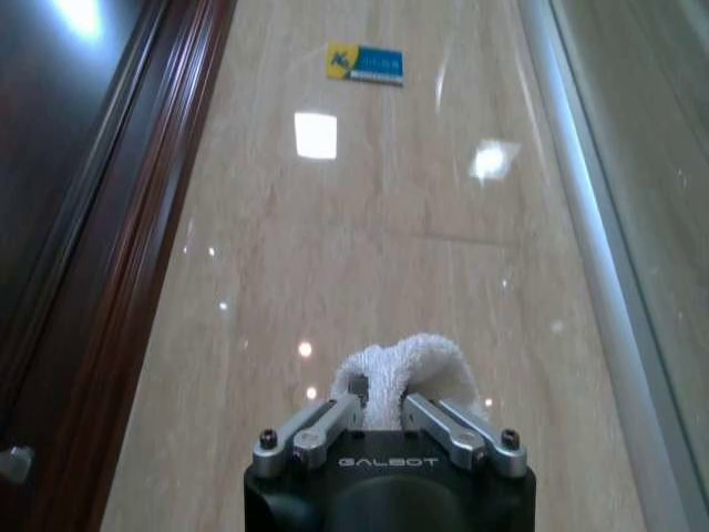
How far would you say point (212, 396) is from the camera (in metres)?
0.341

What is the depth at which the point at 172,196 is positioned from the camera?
41.3 cm

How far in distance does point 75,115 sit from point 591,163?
779 millimetres

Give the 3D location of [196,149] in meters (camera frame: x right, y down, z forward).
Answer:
(-0.204, -0.117, 0.459)

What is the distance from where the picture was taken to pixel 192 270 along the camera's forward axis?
394mm

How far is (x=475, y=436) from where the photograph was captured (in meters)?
0.135

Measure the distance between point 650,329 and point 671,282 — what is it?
5.6 cm

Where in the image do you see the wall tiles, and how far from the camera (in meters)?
[387, 222], 0.432 meters

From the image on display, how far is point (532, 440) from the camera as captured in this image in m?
0.338

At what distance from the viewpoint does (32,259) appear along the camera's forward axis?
48.7cm

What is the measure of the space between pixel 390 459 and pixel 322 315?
25.3 centimetres

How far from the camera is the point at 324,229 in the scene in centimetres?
42.4

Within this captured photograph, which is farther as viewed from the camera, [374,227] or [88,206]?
[88,206]

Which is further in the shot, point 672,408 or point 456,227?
point 456,227

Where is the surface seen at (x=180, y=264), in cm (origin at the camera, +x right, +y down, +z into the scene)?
(-19.4, -0.6, 39.7)

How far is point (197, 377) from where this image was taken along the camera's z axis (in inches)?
13.69

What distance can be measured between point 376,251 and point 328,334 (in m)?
0.094

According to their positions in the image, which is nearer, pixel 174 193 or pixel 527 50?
pixel 174 193
